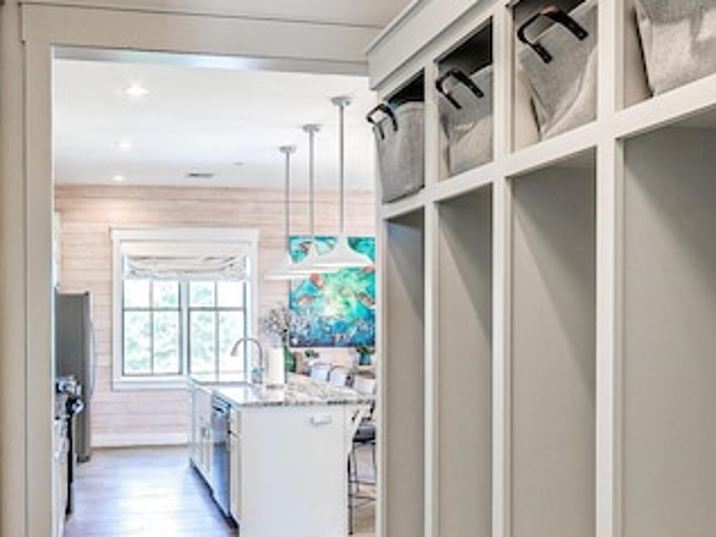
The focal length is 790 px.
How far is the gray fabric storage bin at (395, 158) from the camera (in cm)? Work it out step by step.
Edge pixels: (388, 102), (393, 202)
True span ≈ 31.3 cm
Span in the image = sqrt((393 - 388)^2 + (202 - 102)^2) = 100 px
Distance from the camera = focal length * true span / span in the image = 790 * 31.3 / 100 = 247.3 cm
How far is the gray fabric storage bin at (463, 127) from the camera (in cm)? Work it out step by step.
Edge pixels: (454, 65), (456, 175)
True span ≈ 29.2 cm
Span in the image = sqrt((456 - 454)^2 + (175 - 65)^2) = 110 px
Distance from the camera = focal length * true span / span in the image = 790 * 29.2 / 110 = 209.7 cm
